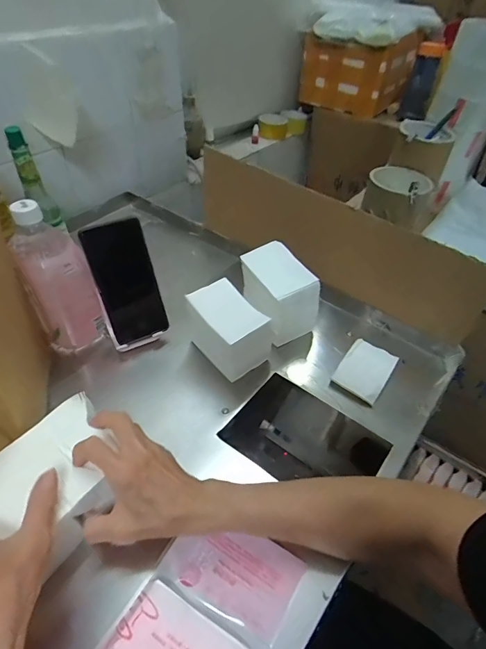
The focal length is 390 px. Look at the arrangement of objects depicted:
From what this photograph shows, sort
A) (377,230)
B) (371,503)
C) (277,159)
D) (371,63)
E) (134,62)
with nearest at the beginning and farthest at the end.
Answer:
(371,503), (377,230), (134,62), (371,63), (277,159)

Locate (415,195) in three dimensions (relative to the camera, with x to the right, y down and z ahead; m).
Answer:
(0.262, -0.195, 0.598)

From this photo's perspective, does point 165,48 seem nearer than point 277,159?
Yes

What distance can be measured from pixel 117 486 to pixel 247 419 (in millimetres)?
297

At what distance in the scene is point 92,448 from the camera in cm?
35.1

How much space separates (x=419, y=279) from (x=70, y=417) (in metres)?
0.446

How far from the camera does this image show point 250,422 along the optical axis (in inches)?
24.31

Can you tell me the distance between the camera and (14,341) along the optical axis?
0.485 meters

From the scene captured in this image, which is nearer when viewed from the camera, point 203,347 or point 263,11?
point 203,347

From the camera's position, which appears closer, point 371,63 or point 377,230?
point 377,230

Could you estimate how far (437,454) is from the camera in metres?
0.489

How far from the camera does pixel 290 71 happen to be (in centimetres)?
119.6

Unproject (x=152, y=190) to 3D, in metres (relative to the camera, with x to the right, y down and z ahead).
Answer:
(-0.197, -0.290, 0.861)

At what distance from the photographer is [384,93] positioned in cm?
115.0

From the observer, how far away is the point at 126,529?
0.342 metres

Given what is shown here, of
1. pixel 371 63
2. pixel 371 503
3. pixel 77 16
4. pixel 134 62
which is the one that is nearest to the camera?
pixel 371 503

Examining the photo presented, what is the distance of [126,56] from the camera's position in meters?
0.707

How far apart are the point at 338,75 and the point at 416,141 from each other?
0.626 m

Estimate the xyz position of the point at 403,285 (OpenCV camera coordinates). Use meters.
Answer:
(0.217, -0.052, 0.529)

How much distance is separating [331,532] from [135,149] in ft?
2.461

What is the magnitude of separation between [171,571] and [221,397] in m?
0.207

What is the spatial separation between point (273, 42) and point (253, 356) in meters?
1.058

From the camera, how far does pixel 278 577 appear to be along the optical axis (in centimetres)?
35.8
